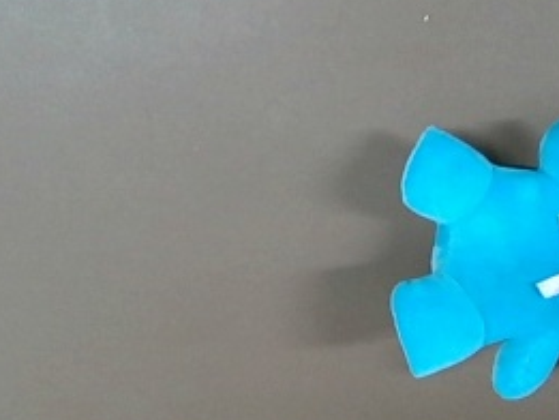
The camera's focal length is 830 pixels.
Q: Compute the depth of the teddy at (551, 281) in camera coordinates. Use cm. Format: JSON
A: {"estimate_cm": 50.3}
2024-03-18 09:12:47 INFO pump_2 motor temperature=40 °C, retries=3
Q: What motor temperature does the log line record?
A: 40 °C
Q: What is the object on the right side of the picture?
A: It is a soft toy shaped like an animal, partly out of view.
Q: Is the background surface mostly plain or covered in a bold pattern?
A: Mostly plain
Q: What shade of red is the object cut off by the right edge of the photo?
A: It's bright blue, not red
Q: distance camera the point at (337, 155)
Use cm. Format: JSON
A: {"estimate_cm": 53.9}
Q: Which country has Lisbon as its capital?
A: Portugal
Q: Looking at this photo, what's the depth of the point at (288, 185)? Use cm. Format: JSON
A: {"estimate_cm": 54.7}
